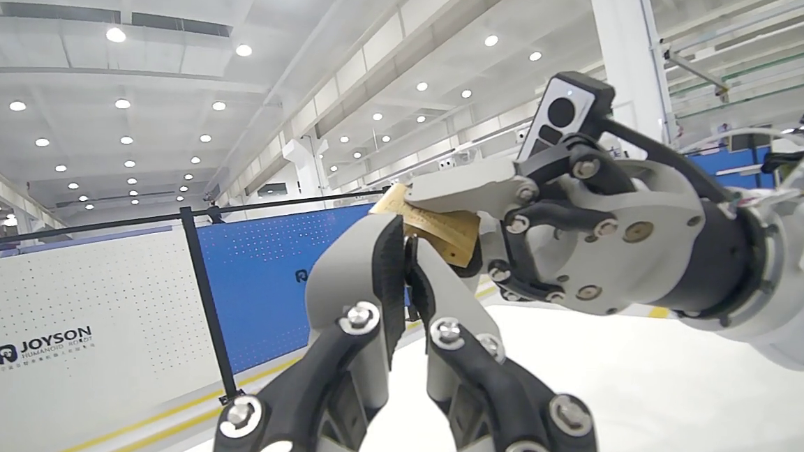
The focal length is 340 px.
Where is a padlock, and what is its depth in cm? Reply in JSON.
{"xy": [451, 235], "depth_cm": 13.6}
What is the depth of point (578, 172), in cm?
12.6
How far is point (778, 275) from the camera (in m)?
0.13
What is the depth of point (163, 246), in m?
1.83
